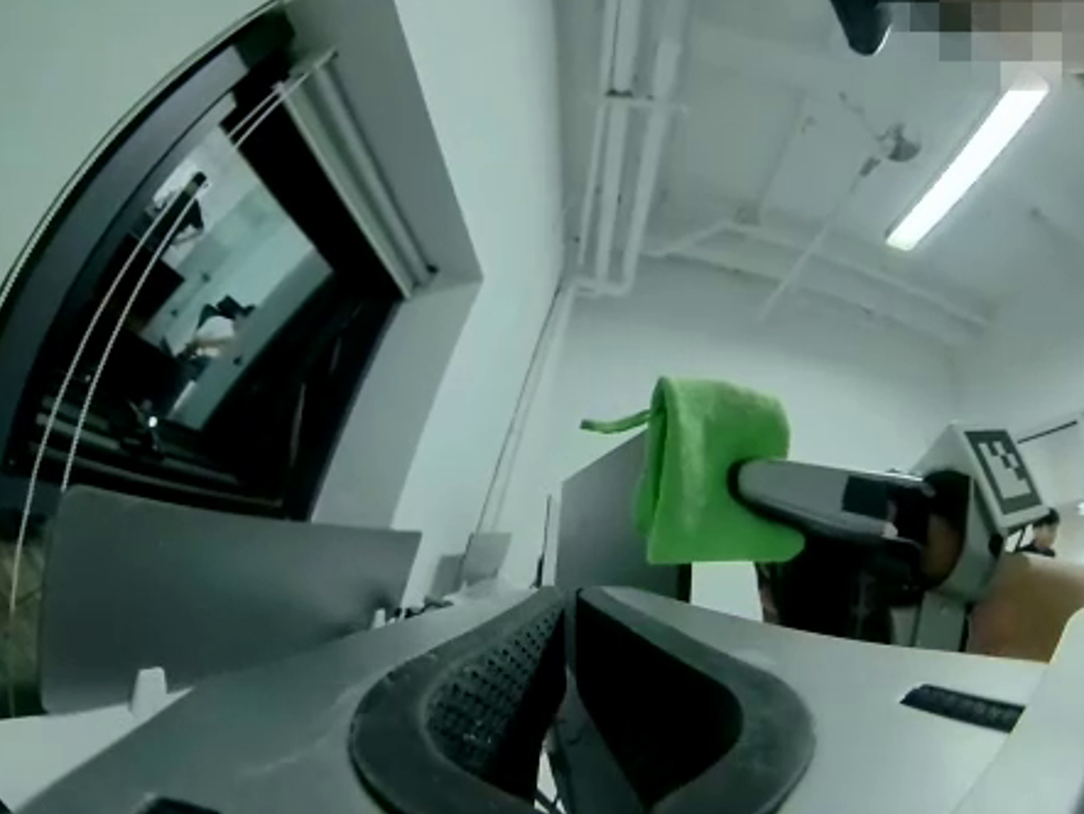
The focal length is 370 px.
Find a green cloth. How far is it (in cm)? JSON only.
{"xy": [707, 425], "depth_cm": 19.3}
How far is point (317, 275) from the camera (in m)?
1.009
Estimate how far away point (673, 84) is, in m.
1.194
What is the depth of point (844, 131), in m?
1.609
